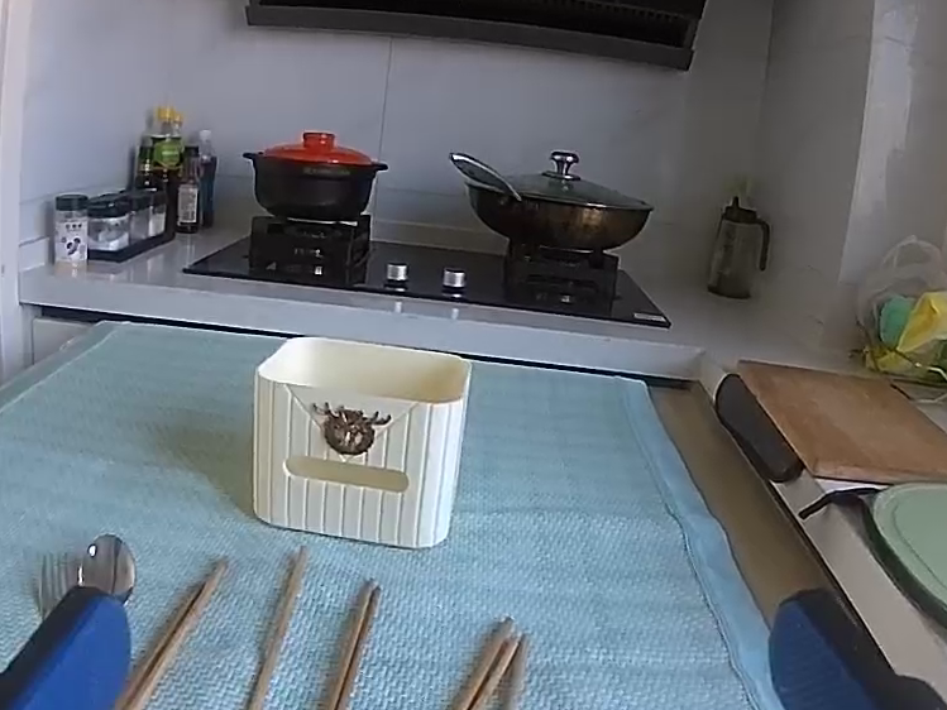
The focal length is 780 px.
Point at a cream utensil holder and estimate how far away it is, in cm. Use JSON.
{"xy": [357, 425], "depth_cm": 56.6}
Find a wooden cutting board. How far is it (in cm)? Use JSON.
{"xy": [862, 431], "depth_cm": 71.5}
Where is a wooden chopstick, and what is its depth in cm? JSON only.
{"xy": [293, 579], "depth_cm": 52.3}
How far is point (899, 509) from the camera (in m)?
0.548
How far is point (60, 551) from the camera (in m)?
0.522
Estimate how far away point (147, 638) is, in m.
0.447
